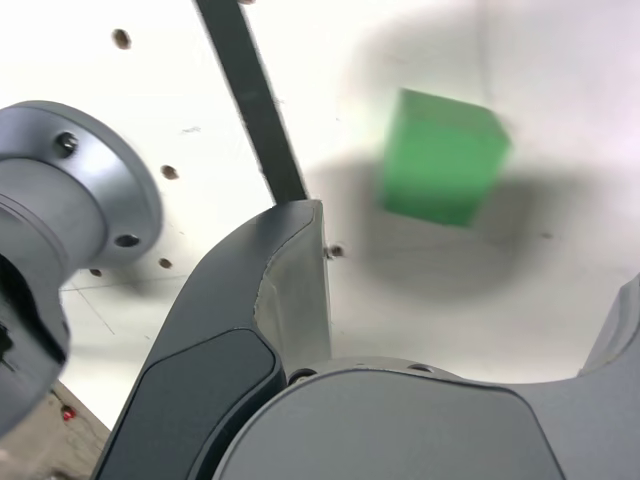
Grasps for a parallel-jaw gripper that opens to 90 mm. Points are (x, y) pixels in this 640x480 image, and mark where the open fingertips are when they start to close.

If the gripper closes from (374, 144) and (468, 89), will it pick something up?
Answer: No

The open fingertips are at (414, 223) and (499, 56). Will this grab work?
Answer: Yes

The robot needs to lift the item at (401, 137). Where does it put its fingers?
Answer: [[422, 228], [464, 41]]

